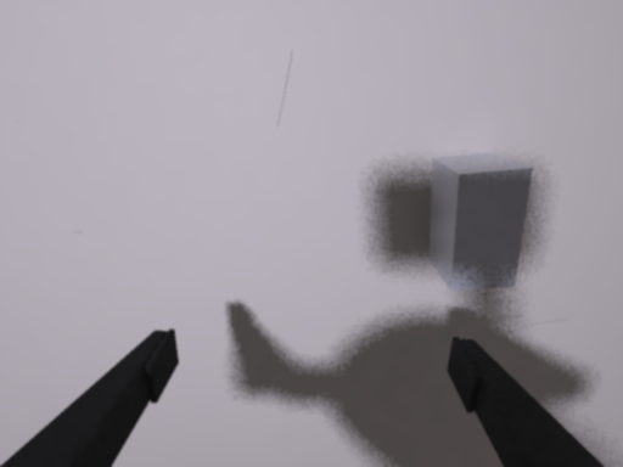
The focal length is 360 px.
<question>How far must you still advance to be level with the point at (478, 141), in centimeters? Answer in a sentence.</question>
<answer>In the gripper's forward direction, the gap from the tips to the point at (478, 141) measures 4 centimeters.</answer>
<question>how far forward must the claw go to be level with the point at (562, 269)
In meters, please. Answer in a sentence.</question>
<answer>Along where the gripper points, the separation between its tips and the point at (562, 269) is 0.04 meters.</answer>
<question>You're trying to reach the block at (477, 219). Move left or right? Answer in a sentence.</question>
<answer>Compared with the jaws, the block at (477, 219) is off to the right.</answer>
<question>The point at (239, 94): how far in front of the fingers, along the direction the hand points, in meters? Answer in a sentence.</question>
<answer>Along the tool axis, the point at (239, 94) sits beyond the tool tip by 0.04 meters.</answer>
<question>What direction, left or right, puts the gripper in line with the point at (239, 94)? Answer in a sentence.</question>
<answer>To grasp the point at (239, 94), the jaws have to slide left.</answer>
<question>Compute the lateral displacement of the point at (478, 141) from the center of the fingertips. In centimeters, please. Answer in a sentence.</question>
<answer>Centering the tool tip on the point at (478, 141) calls for a sideways translation of 6 centimeters to the right.</answer>
